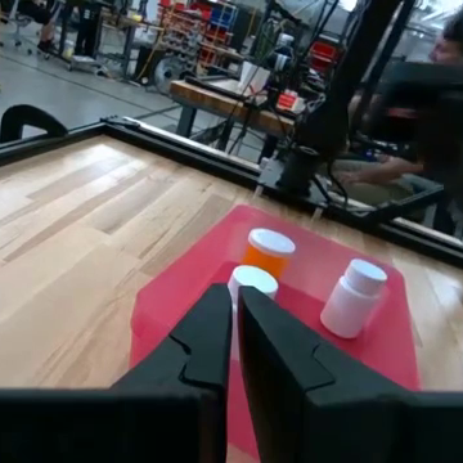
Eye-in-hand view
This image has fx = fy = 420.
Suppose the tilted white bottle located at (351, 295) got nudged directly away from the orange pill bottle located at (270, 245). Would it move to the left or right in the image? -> right
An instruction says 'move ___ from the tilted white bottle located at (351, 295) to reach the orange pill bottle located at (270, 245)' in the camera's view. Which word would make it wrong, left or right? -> right
